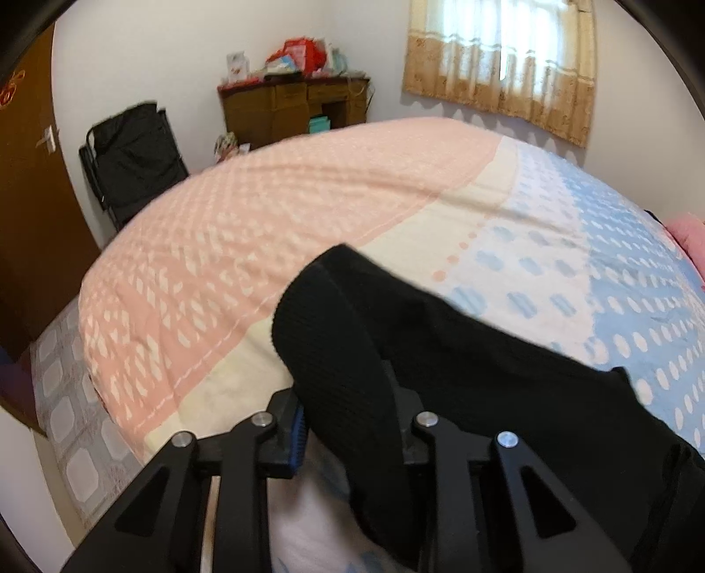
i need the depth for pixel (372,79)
From the viewpoint of this photo, pixel (372,79) is 179.3cm away.

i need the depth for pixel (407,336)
From the viewpoint of this photo, pixel (407,336) is 13.6cm away.

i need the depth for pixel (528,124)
From the viewpoint of this photo, pixel (528,124) is 136.7cm away.

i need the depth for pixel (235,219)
From the viewpoint of this photo, pixel (235,219) is 24.8cm away.

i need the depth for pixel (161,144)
From the viewpoint of this photo, pixel (161,144) is 113.0cm away.

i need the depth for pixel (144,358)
From the viewpoint of this photo, pixel (144,358) is 13.9cm away.

